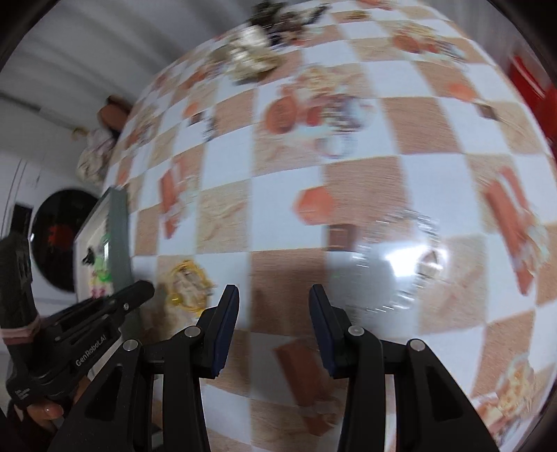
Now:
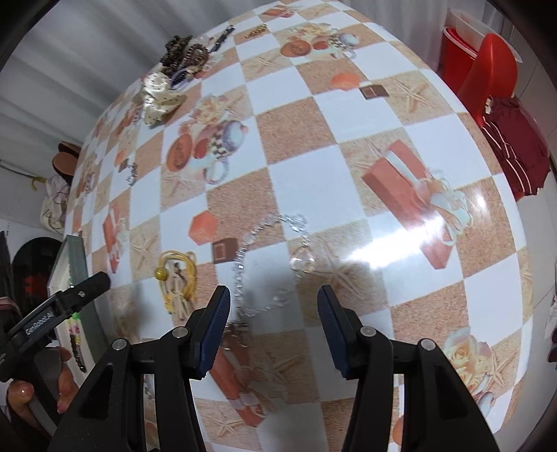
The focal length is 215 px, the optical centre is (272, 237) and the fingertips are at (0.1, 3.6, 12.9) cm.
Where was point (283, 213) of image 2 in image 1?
[415, 210]
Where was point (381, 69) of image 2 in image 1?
[490, 91]
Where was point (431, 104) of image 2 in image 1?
[529, 139]
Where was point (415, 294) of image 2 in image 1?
[504, 315]
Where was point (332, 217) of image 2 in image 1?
[457, 226]
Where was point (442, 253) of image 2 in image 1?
[527, 281]
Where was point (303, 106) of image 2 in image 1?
[426, 104]
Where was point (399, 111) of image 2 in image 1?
[507, 138]
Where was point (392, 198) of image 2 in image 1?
[502, 220]
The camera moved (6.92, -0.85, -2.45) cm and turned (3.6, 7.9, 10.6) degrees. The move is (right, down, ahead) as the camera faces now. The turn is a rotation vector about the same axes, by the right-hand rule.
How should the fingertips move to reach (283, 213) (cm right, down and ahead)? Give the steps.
Same point in image 1: (415, 210)
Lens distortion: too large to triangulate
Estimated depth ≈ 16.6 cm
Right of the camera = (x - centre x) × depth / focal length = (283 - 272) × 16.6 / 215 = 0.8 cm
Down from the camera = (y - centre y) × depth / focal length = (213 - 237) × 16.6 / 215 = -1.9 cm
From the fingertips = (right, down, depth) - fingertips = (0.8, -1.9, 16.6) - (0.1, 3.6, 12.9) = (0.7, -5.5, 3.7) cm
Would the fingertips close on that exact spot? no
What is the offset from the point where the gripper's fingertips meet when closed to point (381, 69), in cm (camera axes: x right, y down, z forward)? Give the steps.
Same point in image 1: (490, 91)
Lens distortion: too large to triangulate
Estimated depth ≈ 15.3 cm
Right of the camera ≈ 11.5 cm
Down from the camera ≈ -17.9 cm
From the fingertips = (right, down, depth) - fingertips = (11.5, -17.9, 15.3) - (0.1, 3.6, 12.9) = (11.4, -21.5, 2.4) cm
Would the fingertips close on that exact spot? no
